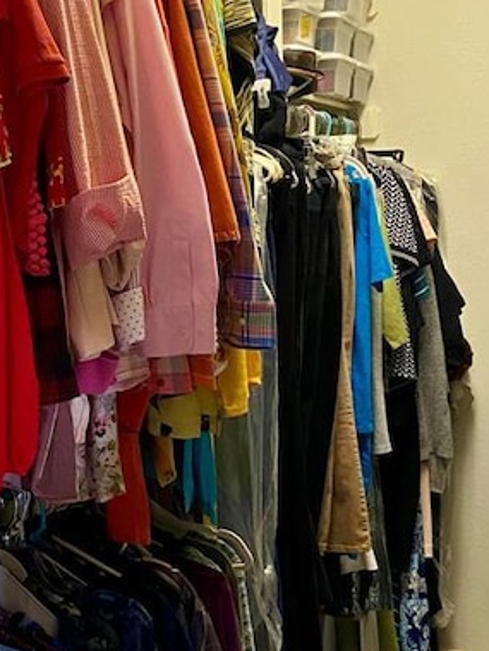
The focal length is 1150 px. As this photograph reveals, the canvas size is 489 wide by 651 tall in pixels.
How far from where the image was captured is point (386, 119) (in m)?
3.61

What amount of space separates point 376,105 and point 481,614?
1598mm

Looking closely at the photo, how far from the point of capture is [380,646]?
10.3 ft

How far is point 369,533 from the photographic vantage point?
9.30 ft

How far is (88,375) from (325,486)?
1.42m

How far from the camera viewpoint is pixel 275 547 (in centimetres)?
267

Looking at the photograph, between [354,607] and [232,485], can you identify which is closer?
[232,485]

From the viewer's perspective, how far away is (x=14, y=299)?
50.7 inches

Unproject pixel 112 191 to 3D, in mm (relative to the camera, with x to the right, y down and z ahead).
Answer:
(-156, -158, 1343)

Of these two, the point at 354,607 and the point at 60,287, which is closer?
the point at 60,287

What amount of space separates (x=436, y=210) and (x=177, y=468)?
172cm

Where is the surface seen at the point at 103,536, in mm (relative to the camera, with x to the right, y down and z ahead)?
(-233, 347, 1903)

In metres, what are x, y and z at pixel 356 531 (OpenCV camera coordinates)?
(0.26, 0.49, 2.77)

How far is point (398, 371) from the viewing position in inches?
123

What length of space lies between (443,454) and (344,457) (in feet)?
2.04

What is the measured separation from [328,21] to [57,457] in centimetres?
216

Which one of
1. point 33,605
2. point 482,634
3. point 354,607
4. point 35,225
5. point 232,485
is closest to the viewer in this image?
point 35,225

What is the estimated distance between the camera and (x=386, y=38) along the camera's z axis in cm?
359

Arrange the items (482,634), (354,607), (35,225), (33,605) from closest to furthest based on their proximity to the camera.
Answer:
(35,225) < (33,605) < (354,607) < (482,634)

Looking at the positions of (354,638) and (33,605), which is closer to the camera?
(33,605)

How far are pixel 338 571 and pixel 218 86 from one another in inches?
61.1

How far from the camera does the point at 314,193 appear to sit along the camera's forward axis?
2.77 meters

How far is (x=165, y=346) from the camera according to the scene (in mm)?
1545
